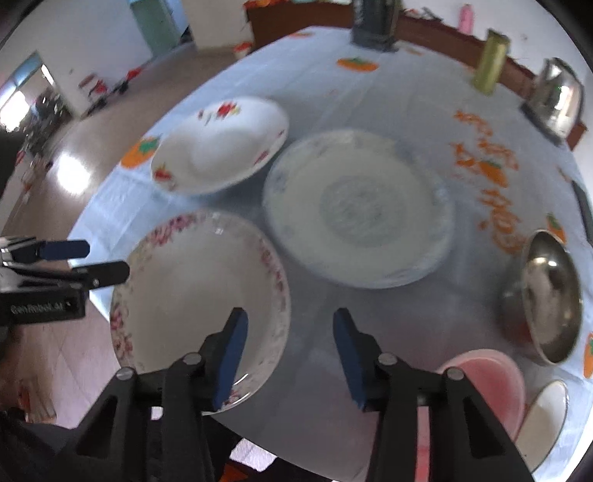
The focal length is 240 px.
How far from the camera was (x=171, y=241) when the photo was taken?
0.697 ft

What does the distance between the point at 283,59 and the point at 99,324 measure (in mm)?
1577

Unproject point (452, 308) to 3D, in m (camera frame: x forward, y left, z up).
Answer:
(0.173, -0.141, -0.058)

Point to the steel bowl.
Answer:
(547, 296)

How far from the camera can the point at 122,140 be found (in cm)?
190.6

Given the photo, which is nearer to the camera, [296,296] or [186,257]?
[296,296]

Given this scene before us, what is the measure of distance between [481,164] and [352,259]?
252mm

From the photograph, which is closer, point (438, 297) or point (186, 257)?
point (438, 297)

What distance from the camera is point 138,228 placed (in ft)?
0.804

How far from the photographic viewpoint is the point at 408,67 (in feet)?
1.283

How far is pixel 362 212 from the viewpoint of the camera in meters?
0.219

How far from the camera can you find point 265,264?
0.188 metres

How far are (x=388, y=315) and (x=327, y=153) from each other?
174mm

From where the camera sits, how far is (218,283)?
20.5 centimetres

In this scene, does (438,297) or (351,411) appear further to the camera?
(438,297)

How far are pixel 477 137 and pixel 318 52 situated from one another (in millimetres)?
405

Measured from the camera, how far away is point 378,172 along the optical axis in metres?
0.237

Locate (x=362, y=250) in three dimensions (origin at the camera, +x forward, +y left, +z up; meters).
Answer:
(0.201, -0.058, -0.008)
